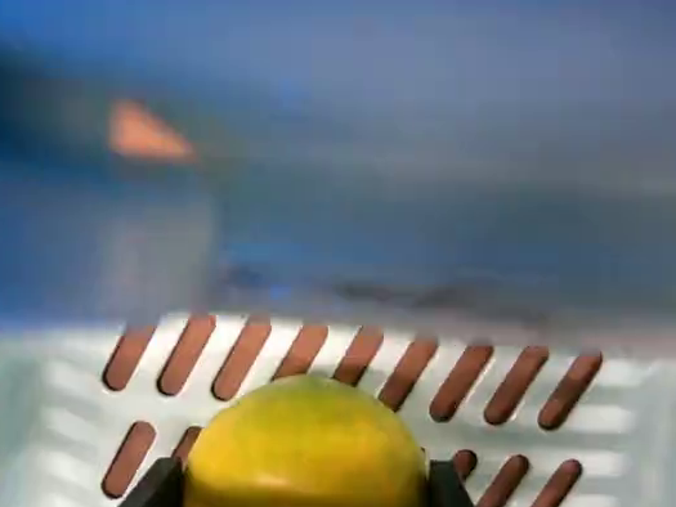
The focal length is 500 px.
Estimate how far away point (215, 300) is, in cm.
19.3
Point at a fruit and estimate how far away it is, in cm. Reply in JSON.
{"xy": [304, 501], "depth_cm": 12.4}
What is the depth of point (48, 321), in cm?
19.4
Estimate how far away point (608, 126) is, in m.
0.182
